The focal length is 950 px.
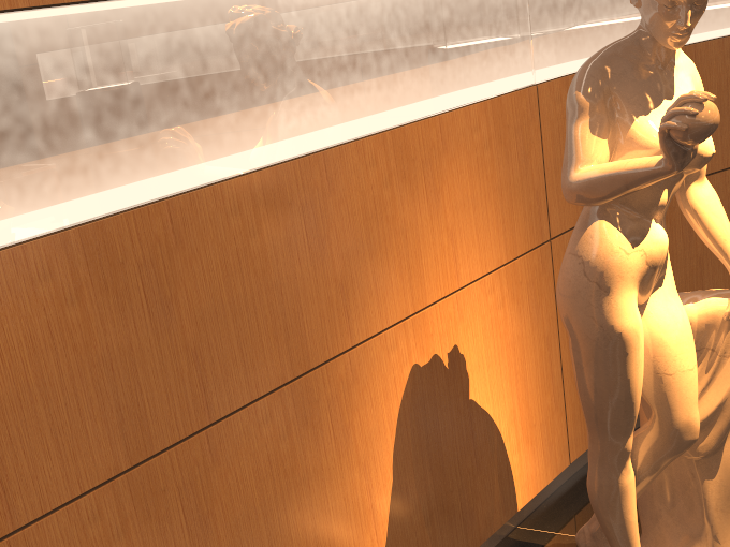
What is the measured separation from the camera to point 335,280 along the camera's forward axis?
2.38 meters

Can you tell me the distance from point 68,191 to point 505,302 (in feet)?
5.32

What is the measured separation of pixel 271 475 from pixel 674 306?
3.62 ft

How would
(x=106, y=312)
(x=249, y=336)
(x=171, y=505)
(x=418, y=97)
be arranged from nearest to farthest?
1. (x=106, y=312)
2. (x=171, y=505)
3. (x=249, y=336)
4. (x=418, y=97)

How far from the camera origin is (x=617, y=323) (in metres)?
2.31

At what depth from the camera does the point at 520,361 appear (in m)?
3.12

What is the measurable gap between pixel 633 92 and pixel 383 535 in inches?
51.9

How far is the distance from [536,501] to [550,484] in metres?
0.11

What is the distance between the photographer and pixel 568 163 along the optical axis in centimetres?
226

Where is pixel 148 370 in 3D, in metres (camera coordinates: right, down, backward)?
(-0.45, 0.20, -1.94)

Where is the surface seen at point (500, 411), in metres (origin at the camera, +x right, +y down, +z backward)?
(0.43, 0.44, -3.04)

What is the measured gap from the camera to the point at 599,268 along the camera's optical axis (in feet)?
7.53

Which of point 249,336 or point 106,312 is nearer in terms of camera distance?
point 106,312

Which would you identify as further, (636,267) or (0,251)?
(636,267)

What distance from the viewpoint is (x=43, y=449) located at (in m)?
1.76

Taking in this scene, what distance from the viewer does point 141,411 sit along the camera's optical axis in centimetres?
193

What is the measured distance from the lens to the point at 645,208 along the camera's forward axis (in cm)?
232

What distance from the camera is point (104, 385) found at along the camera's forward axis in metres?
1.86

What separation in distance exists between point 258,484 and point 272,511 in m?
0.09

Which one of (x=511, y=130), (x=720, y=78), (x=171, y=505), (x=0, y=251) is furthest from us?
(x=720, y=78)

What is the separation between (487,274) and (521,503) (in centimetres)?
81

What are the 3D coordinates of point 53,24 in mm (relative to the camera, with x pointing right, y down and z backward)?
(-574, -460, -1727)

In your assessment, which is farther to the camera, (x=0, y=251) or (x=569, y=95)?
(x=569, y=95)
